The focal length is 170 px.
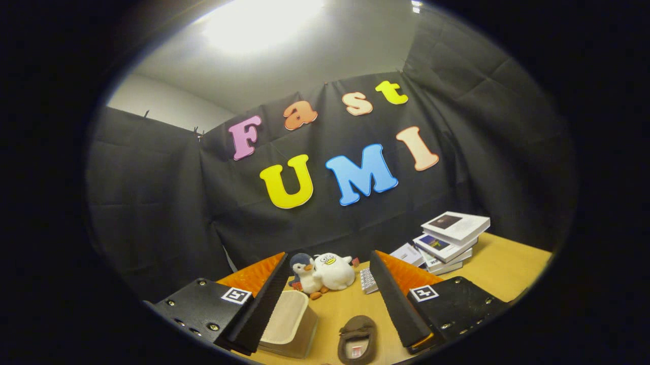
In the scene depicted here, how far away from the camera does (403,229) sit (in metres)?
0.840

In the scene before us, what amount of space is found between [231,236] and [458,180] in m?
1.510

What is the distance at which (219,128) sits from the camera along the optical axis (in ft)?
3.288

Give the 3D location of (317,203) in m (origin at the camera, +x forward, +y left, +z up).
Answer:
(0.919, 0.066, -0.090)

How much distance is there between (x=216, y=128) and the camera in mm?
1002

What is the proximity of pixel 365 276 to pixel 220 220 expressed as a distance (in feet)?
3.237

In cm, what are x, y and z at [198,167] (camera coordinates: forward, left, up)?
(95.5, 97.7, 18.4)

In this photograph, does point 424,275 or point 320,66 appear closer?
point 424,275

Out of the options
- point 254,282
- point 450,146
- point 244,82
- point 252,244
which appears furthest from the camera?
point 244,82

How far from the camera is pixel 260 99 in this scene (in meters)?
2.223

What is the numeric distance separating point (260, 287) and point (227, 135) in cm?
128.6

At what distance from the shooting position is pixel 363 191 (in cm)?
89.4

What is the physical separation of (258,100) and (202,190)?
2165 millimetres

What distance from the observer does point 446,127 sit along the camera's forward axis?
2.545 feet

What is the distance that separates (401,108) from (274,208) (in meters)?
1.086

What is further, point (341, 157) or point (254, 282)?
point (341, 157)

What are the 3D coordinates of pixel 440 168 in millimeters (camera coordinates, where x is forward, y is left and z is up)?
(830, -657, 140)

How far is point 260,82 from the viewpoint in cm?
183.7

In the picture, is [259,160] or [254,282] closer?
[254,282]

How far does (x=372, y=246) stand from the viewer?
2.808ft

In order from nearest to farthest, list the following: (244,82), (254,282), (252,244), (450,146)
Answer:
(254,282)
(450,146)
(252,244)
(244,82)

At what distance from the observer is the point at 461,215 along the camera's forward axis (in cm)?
50.2

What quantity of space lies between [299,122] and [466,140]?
3.364 feet
